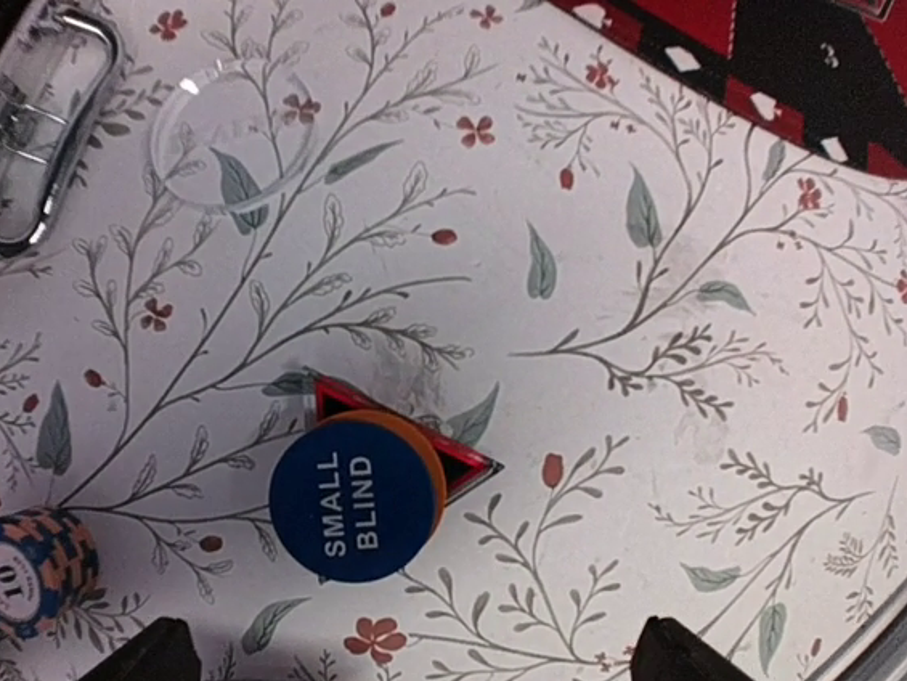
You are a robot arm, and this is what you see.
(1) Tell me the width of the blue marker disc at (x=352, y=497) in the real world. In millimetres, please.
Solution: 48 millimetres.
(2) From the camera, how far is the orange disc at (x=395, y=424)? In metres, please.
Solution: 0.159 metres.
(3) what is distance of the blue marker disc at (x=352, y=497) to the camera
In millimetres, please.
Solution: 154 millimetres.
